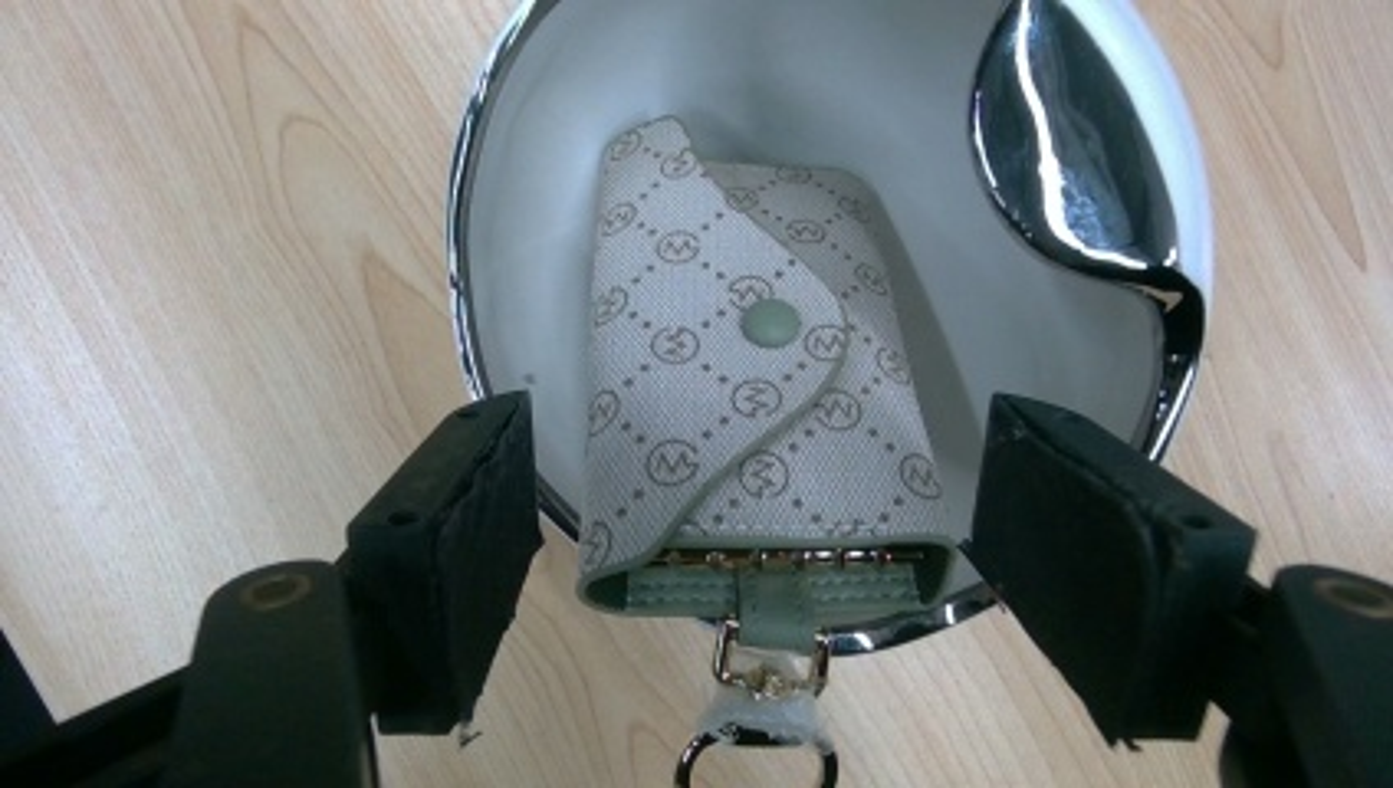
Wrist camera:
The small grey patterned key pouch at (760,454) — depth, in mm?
120mm
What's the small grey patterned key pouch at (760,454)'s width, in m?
0.059m
